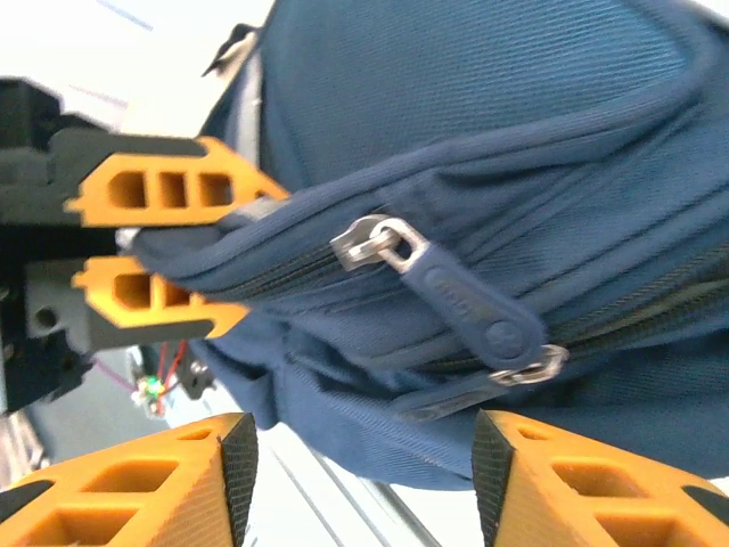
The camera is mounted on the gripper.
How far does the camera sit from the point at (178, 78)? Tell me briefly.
The camera is 49.1cm from the point at (178, 78).

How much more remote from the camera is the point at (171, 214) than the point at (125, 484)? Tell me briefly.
4.9cm.

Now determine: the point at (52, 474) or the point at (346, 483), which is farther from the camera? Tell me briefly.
The point at (346, 483), by depth.

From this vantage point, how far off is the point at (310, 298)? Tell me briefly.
12.1cm or so.

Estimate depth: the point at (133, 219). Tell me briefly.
The point at (133, 219) sits about 11.7cm away.

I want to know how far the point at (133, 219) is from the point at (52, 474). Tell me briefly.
Looks like 6.9cm.

